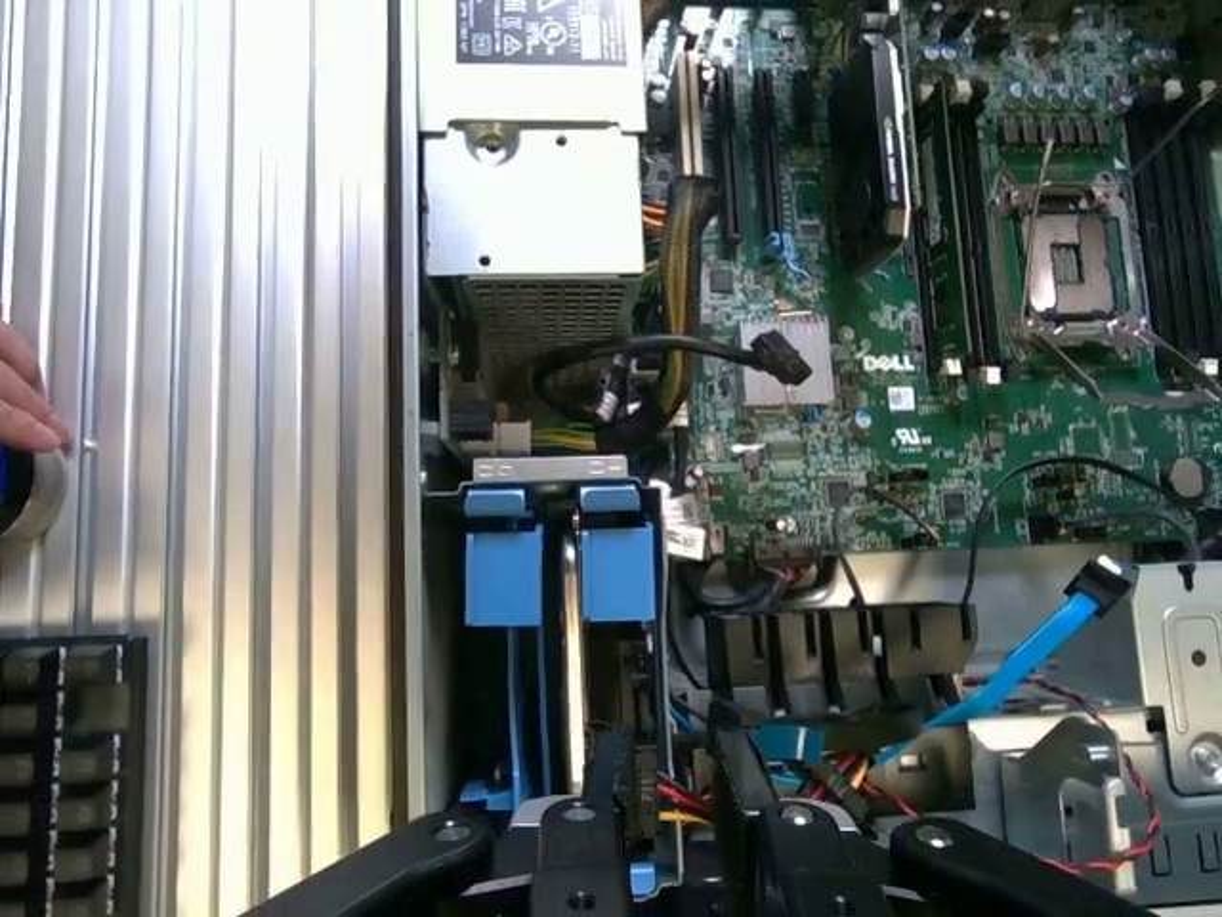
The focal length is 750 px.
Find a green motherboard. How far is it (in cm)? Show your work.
Location: (919, 425)
Endpoints: (948, 42), (957, 545)
Apparent size = √((957 − 948)² + (545 − 42)²) = 503 px
True size ≈ 26.2 cm
Distance = focal length × true size ÷ apparent size = 750 × 26.2 ÷ 503 = 39.1 cm
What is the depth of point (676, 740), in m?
0.238
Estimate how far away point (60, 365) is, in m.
0.366
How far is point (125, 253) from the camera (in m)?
0.376
